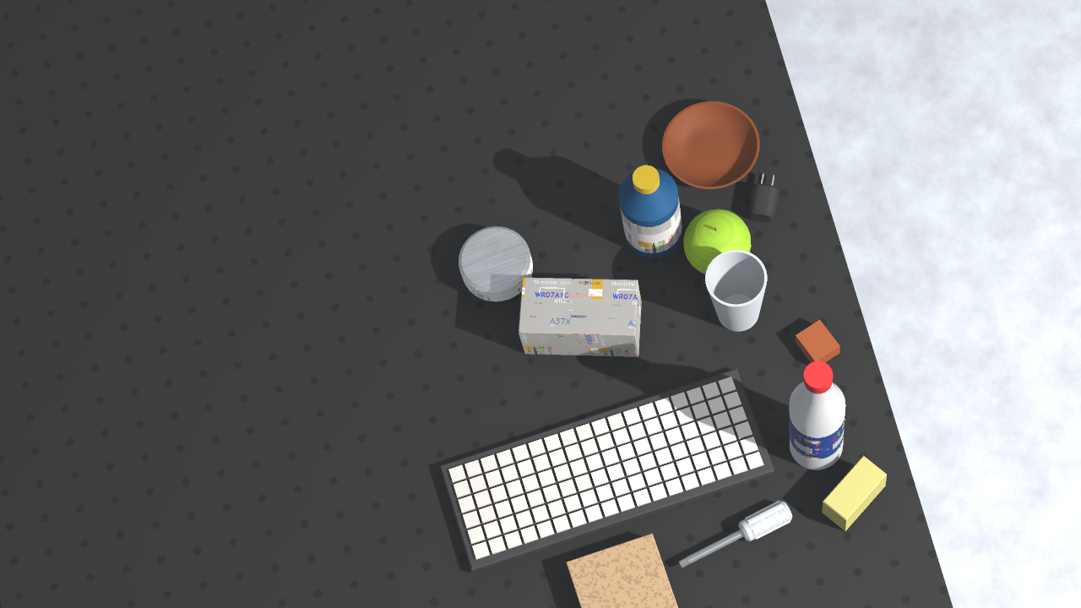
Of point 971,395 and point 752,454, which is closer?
point 752,454

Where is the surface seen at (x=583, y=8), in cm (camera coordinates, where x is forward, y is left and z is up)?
(272.3, -5.4, 36.6)

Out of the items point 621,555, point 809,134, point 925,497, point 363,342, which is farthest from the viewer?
point 809,134

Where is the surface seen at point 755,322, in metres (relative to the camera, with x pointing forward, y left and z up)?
(2.539, -0.248, -0.021)

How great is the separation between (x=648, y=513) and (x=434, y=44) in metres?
0.666

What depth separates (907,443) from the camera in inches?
126.11

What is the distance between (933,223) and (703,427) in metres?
0.973

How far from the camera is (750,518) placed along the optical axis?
7.992 feet

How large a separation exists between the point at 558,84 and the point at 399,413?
45.8 cm

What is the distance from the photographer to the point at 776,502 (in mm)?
2445

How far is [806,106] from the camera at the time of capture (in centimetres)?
342.3

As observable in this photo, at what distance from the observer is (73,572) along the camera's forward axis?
99.20 inches

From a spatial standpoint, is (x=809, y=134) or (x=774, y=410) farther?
(x=809, y=134)

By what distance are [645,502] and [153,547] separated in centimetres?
56.8

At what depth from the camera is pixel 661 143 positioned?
104.06 inches

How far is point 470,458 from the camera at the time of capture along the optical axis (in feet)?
8.219

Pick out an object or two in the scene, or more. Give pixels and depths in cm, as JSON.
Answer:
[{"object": "box", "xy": [580, 317], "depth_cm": 249.4}, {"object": "can", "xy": [495, 263], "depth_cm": 256.9}]

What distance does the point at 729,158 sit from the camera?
262.2 centimetres
